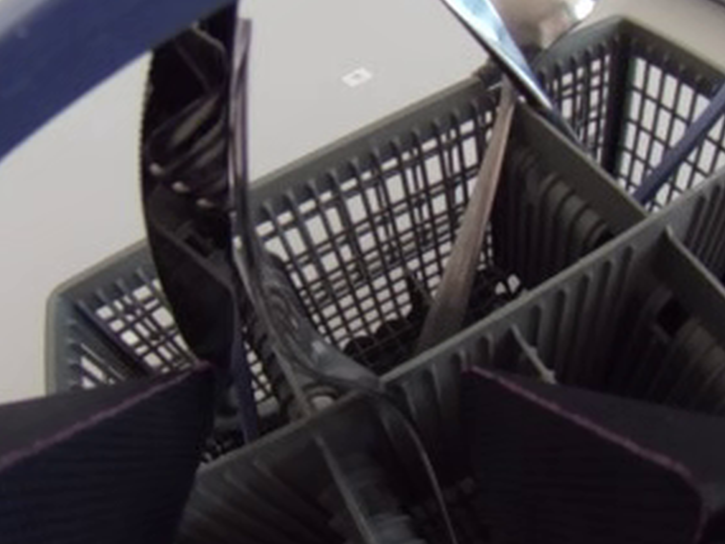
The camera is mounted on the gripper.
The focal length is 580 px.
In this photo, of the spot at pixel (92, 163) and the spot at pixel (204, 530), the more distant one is the spot at pixel (92, 163).
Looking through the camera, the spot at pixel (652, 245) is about one hundred thirty-seven millimetres away.
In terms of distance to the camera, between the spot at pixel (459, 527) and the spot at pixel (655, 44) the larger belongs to the spot at pixel (459, 527).
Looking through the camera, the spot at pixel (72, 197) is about three hundred seventy-five millimetres away.
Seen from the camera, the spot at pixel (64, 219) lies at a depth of three hundred sixty-one millimetres.
